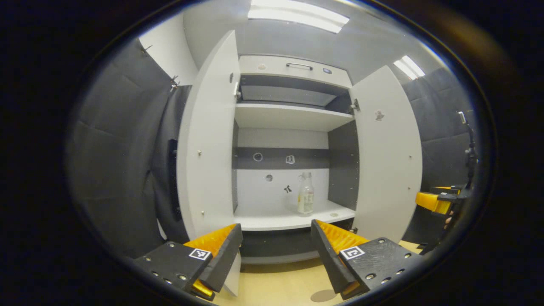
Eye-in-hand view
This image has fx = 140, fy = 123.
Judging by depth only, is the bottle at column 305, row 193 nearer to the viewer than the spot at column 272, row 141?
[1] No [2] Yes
2
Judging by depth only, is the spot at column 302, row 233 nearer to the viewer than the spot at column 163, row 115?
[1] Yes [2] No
1
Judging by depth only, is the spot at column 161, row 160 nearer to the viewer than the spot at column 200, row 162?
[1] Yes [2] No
2
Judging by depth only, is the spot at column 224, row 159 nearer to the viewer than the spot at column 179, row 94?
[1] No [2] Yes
2
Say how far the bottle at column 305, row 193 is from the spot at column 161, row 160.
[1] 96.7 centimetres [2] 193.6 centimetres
1
